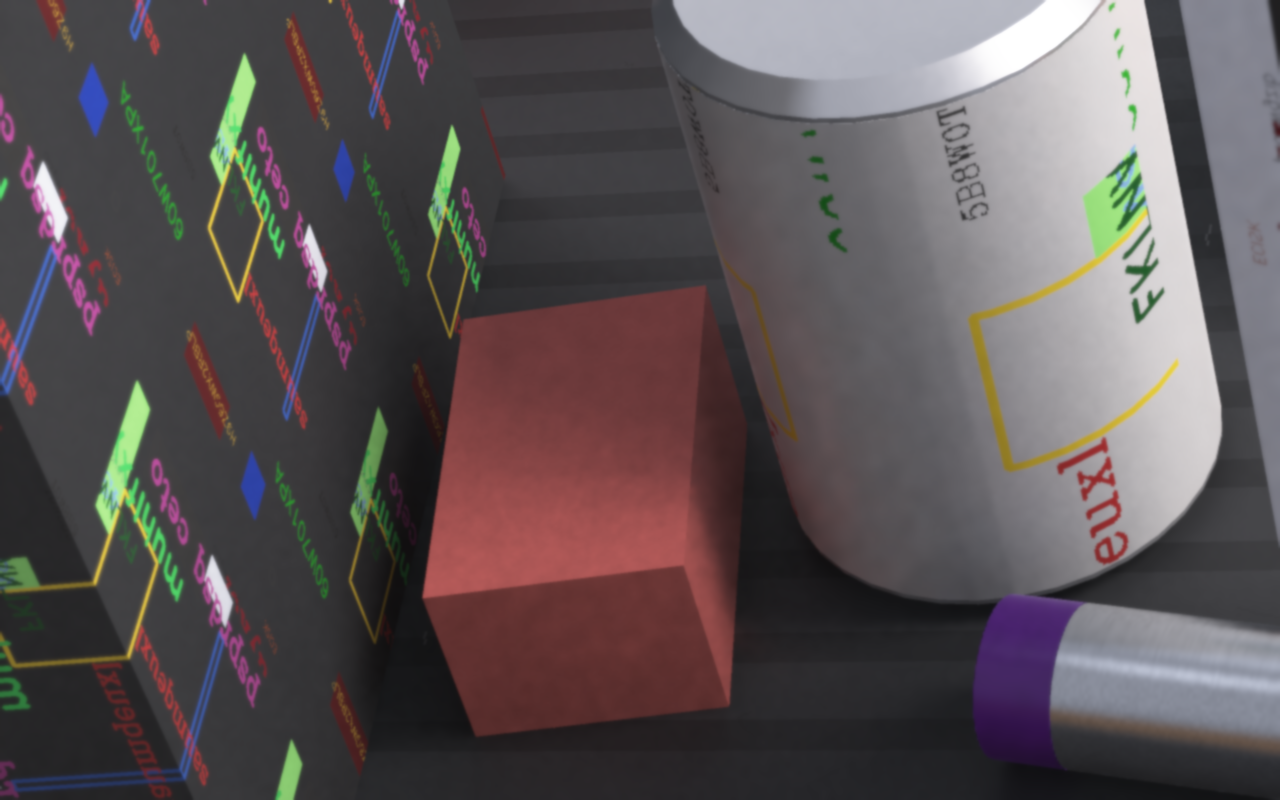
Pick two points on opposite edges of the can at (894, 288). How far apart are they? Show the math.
Real span ≈ 7.3 cm
Opposite edges: (737, 318), (1187, 233)
Span in pixels = √((1187 − 737)² + (318 − 233)²) = 458 px
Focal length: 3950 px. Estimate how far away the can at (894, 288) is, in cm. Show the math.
Depth = focal length × real span ÷ span in pixels = 3950 × 7.3 ÷ 458 = 63.0 cm
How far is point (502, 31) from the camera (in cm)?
80.2
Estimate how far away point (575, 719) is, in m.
0.649
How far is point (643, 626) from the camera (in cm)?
63.3
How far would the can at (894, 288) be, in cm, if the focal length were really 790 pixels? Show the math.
Depth = focal length × real span ÷ span in pixels = 790 × 7.3 ÷ 458 = 12.6 cm
